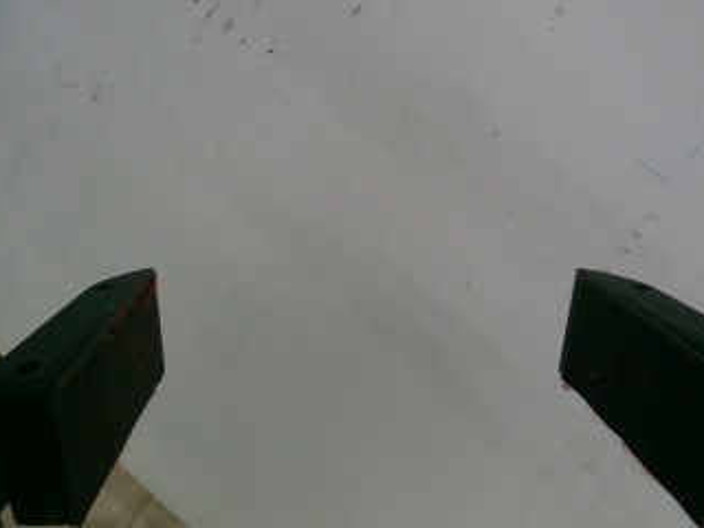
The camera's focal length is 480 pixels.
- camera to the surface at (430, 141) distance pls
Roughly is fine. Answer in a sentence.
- In this image, the depth of the surface at (430, 141) is roughly 8 in.
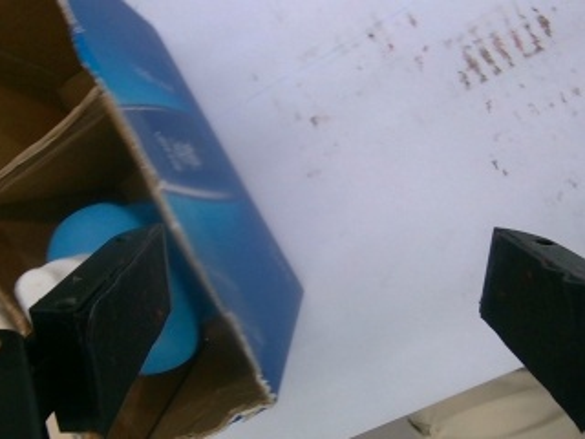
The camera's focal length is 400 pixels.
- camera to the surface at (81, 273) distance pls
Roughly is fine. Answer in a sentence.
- In this image, the depth of the surface at (81, 273) is roughly 3 in.
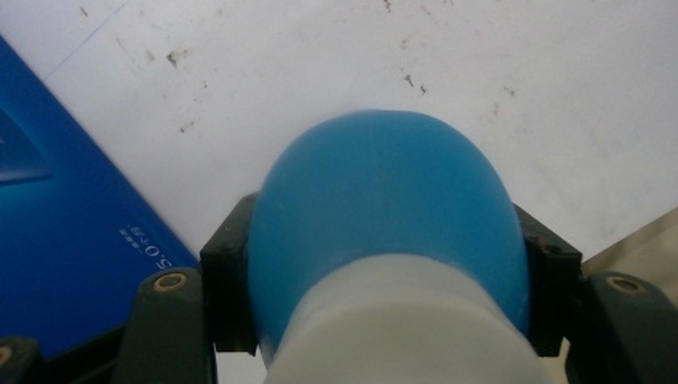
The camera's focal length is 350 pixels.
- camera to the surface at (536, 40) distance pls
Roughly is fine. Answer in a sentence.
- In this image, the depth of the surface at (536, 40) is roughly 8 in.
